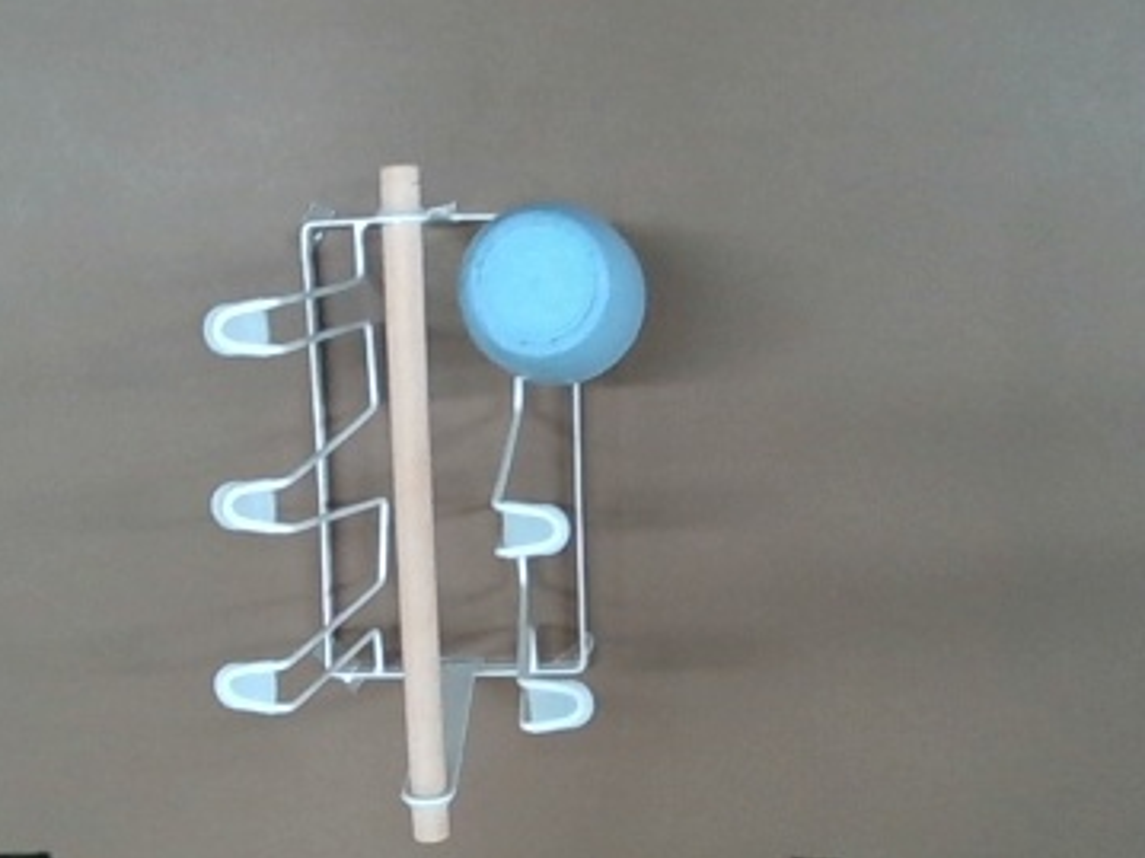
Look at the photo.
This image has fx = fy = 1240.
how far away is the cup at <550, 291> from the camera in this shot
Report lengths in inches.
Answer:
The cup at <550, 291> sits about 17.5 in away.
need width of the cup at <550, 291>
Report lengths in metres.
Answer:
I'd put it at 0.073 m.
